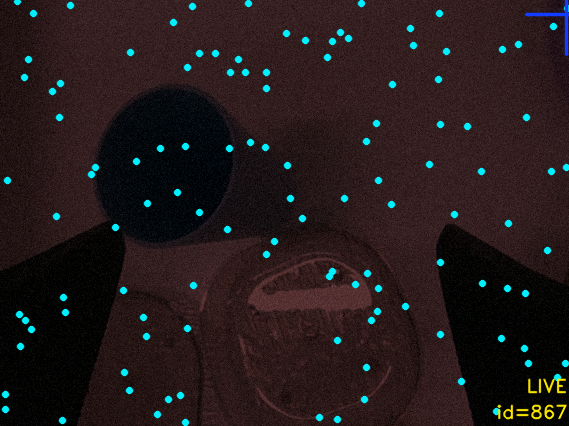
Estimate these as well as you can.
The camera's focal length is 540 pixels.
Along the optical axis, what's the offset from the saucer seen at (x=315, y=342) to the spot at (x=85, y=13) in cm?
Around 10.3 centimetres.

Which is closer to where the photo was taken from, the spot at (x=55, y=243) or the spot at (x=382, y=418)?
The spot at (x=382, y=418).

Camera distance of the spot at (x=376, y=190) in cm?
Around 36.7 centimetres.

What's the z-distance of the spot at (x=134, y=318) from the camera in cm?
Around 41.8 centimetres.

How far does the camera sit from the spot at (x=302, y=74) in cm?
Around 39.4 centimetres.

